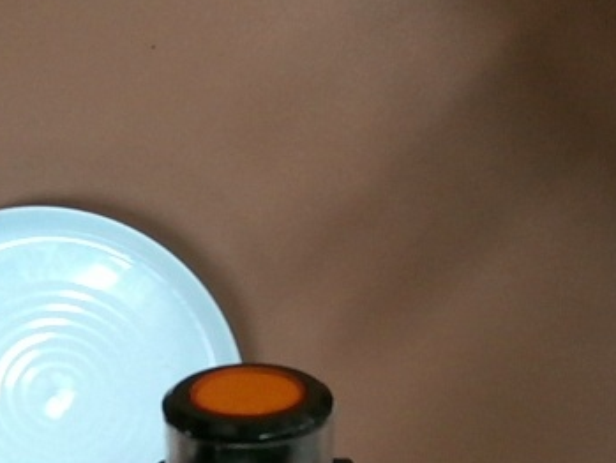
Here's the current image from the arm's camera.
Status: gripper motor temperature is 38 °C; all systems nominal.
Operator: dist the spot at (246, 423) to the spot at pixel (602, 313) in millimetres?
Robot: Around 286 millimetres
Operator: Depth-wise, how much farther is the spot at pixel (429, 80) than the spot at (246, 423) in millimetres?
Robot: Around 221 millimetres
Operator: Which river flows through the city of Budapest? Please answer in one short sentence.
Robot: The Danube flows through Budapest.
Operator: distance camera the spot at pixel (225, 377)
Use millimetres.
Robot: Around 138 millimetres
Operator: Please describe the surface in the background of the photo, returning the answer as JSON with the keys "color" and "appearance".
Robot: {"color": "brown", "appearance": "plain"}
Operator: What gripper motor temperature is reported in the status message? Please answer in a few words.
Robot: 38 °C
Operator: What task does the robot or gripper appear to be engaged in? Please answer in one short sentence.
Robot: The specific task is unclear, but the camera appears to be viewing a tabletop scene with a plate.
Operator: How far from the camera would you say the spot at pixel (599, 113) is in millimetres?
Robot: Around 347 millimetres
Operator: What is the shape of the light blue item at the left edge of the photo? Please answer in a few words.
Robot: Round, partly out of view
